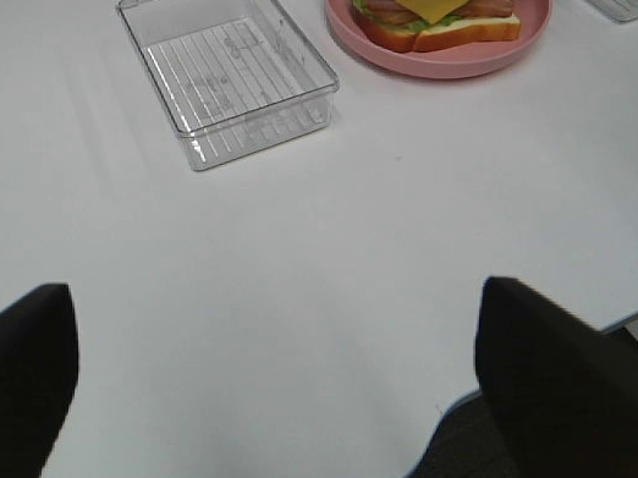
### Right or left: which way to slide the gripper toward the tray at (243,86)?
left

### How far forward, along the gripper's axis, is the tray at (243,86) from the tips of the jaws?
43.1 cm

